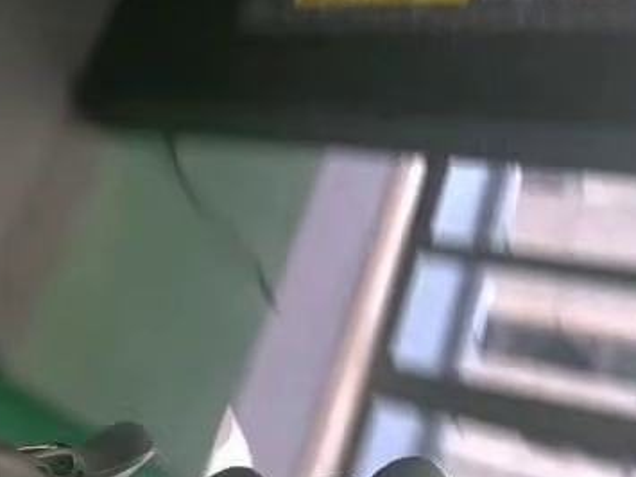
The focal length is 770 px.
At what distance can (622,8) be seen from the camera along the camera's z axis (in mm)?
342

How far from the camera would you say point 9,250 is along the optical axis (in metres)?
0.401

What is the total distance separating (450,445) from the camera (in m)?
2.806

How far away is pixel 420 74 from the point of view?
0.360m

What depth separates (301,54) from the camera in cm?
38.8

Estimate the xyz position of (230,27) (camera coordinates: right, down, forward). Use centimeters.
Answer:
(-4.7, -11.1, 41.3)

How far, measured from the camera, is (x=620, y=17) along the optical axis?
34.0 centimetres

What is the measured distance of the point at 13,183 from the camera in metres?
0.400

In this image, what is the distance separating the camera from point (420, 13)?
0.376 meters

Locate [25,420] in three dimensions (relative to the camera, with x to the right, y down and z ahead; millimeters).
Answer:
(-196, 122, 494)

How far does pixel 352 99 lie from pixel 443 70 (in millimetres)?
42

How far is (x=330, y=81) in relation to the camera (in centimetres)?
37.4

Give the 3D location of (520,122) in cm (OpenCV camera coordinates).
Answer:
(8.3, -4.7, 33.3)
